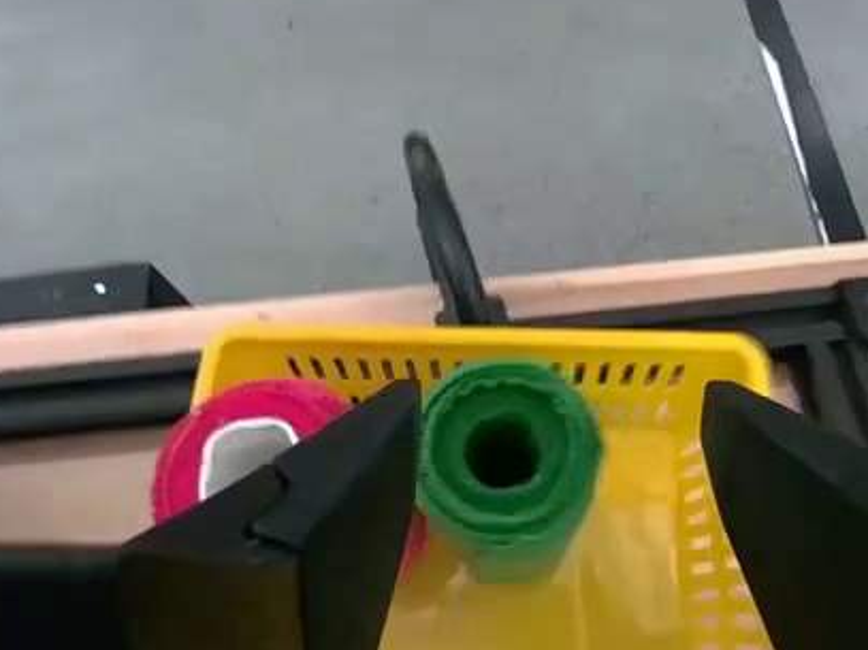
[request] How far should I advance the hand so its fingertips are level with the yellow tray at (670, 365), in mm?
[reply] The yellow tray at (670, 365): 81 mm.
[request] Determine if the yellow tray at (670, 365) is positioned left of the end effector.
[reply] No.
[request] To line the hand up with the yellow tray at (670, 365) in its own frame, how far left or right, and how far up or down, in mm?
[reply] It's 39 mm to the right and 34 mm down in the gripper's frame.
